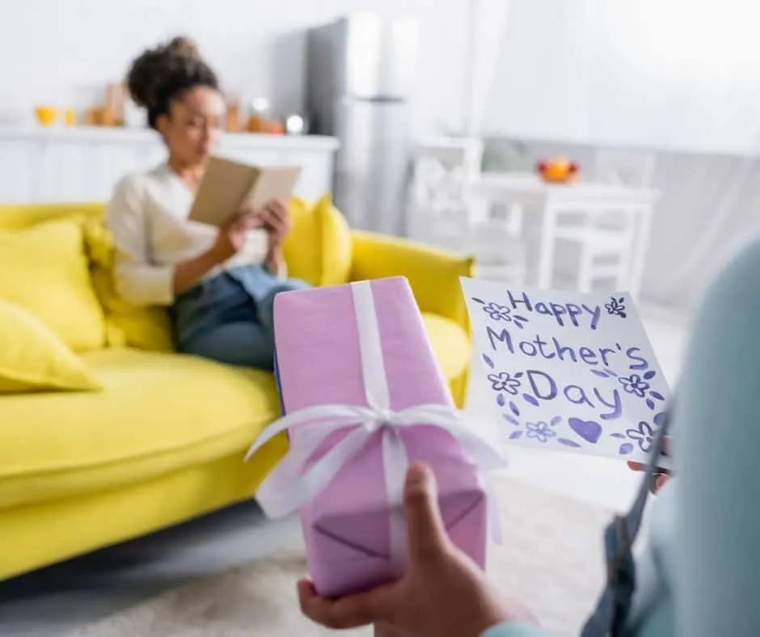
depth from camera for point column 470, row 512
Roughly is fine. Answer: 2.0 meters
Estimate, in the real 3D scene, the distance from the throw pillow located at column 318, row 243 to the open book located at column 239, row 189. Roughly is fine. Answer: 0.5 meters
If I'm looking through this camera, how far away is the yellow sofa cushion located at column 117, row 308? Roughly is fine. Answer: 3.4 meters
Is the open book located at column 239, row 189 more distant from the camera than 5 meters? Answer: no
depth of the woman reading a book located at column 183, row 246
Roughly is fine. Answer: 3.4 meters
hey which is further back, point column 199, row 424 or point column 732, row 518 Answer: point column 199, row 424
I'd like the distance from the camera to the throw pillow located at column 318, row 243. Roughly is fine. Answer: 3.7 meters
